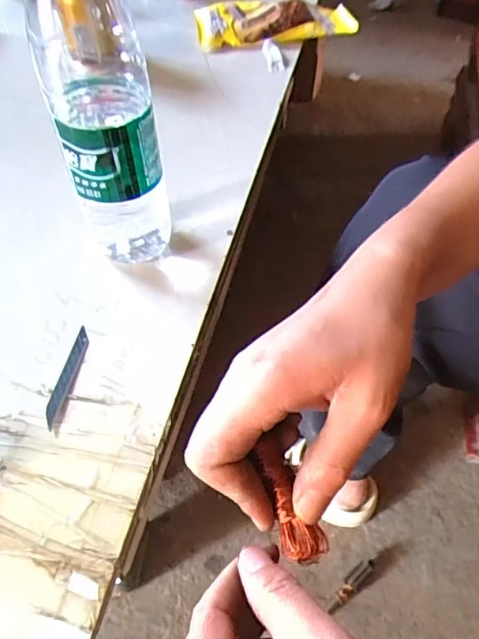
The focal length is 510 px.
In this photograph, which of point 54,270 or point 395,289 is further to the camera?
point 54,270

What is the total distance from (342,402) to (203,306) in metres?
0.183

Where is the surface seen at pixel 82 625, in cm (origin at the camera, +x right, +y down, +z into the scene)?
(-7.7, 15.0, 25.0)

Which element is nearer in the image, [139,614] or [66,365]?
[66,365]

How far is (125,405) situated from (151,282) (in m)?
0.110

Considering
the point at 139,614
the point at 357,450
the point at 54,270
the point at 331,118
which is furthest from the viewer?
the point at 331,118

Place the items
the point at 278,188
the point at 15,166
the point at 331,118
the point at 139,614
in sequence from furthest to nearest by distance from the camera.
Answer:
the point at 331,118 > the point at 278,188 > the point at 139,614 > the point at 15,166

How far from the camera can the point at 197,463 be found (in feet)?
0.713

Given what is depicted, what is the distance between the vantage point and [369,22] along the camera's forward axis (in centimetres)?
178.7

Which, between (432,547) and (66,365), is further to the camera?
(432,547)

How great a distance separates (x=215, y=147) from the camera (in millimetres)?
524

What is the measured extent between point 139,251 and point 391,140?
1169 millimetres

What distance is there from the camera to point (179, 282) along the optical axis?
0.400m

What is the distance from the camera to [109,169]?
337 millimetres

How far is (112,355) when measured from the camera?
1.157 ft

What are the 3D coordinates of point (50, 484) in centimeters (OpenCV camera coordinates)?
(-10.7, 9.4, 29.4)

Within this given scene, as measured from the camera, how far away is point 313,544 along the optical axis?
22.0 centimetres

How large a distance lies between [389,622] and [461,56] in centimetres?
168.3

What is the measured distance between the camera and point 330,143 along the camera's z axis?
1.310 m

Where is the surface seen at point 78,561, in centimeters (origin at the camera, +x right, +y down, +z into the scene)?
(-8.4, 12.7, 26.8)

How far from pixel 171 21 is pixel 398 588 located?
2.767ft

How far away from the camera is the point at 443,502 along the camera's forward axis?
73.4 centimetres

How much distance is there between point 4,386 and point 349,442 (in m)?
0.231
